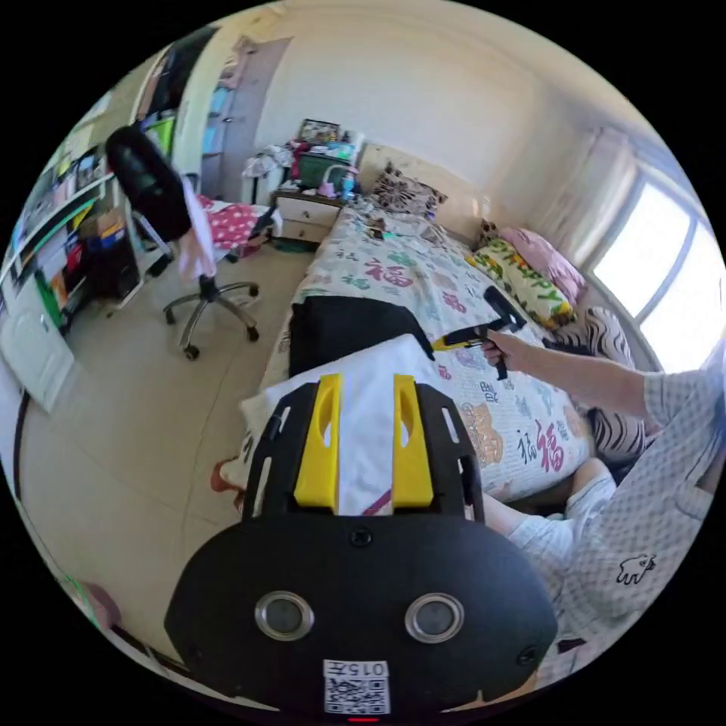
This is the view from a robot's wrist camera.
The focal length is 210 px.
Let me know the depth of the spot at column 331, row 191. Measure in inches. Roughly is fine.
It's roughly 65 inches from the lens.
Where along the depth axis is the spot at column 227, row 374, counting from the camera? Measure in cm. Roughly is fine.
Depth: 109 centimeters.
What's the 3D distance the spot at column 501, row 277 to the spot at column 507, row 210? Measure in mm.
Roughly 1282 millimeters in a straight line.
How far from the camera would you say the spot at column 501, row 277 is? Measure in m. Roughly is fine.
1.66 meters.
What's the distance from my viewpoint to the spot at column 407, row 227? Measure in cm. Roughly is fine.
It's 162 centimeters away.
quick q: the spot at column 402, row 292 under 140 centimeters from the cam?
yes
